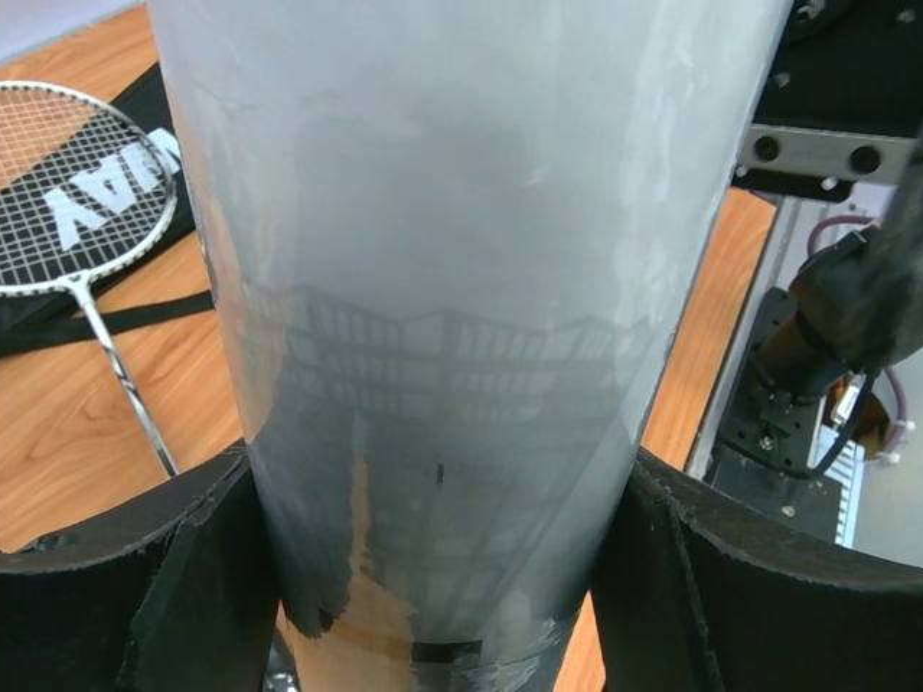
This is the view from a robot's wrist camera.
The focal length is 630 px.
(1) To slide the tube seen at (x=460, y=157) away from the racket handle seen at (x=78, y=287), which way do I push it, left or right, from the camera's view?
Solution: Right
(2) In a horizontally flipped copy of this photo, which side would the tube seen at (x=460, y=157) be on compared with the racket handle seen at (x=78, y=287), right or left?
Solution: Left
